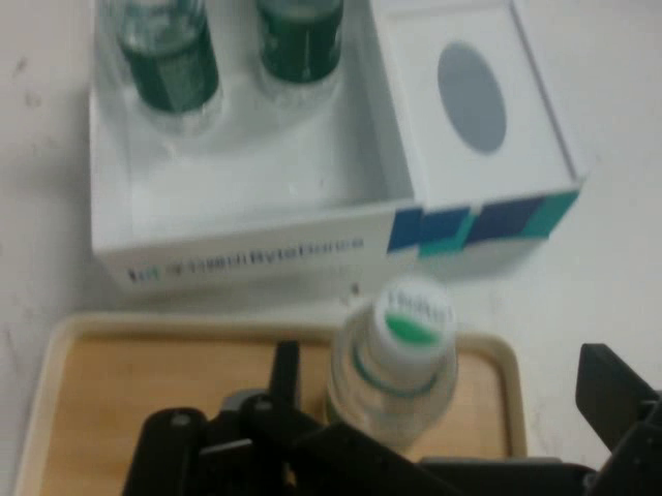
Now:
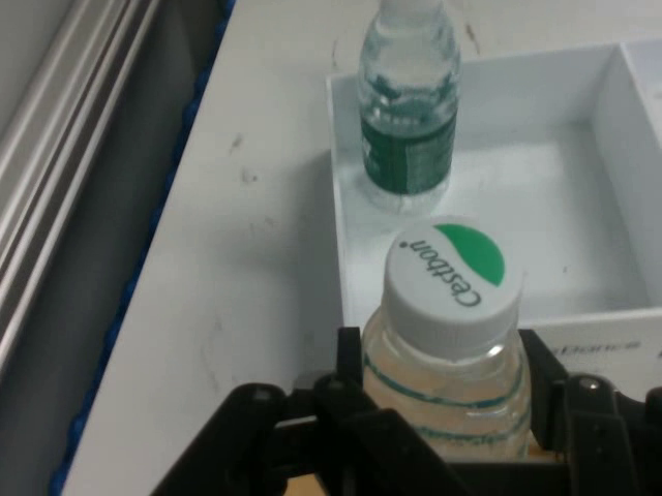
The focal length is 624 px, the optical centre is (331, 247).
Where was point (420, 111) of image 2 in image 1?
[161, 31]
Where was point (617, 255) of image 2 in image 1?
[367, 166]
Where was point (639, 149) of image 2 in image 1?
[376, 69]
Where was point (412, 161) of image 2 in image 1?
[169, 81]
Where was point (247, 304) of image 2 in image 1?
[29, 223]
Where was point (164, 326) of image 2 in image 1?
out of view
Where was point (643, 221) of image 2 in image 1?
[383, 134]
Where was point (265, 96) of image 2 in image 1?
[51, 20]
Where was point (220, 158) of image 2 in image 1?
[4, 83]
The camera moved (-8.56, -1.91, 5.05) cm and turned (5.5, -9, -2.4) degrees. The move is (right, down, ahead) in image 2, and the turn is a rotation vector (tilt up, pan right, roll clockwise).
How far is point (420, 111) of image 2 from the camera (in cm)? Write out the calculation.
Match in image 1: (161, 31)
Lens distortion: small
Corrected for the turn = (161, 31) rotated by (-5.5, 9, 2.4) degrees = (273, 97)
Shift in x = 273 - 420 = -147 px
Pixels from centre = 273 - 331 = -58 px
Depth = (focal length · move right - pixels from centre · move ahead) / shift = (624 · (-8.56) - (-58) · 5.05) / (-147) = (-5341.44 - (-292.9)) / (-147) = -5048.54 / (-147) = 34.3 cm
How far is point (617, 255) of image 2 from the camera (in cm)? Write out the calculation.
Match in image 1: (367, 166)
Lens distortion: small
Corrected for the turn = (367, 166) rotated by (-5.5, 9, 2.4) degrees = (469, 229)
Shift in x = 469 - 617 = -148 px
Pixels from centre = 469 - 331 = 138 px
Depth = (focal length · move right - pixels from centre · move ahead) / shift = (624 · (-8.56) - 138 · 5.05) / (-148) = (-5341.44 - 696.9) / (-148) = -6038.34 / (-148) = 40.8 cm
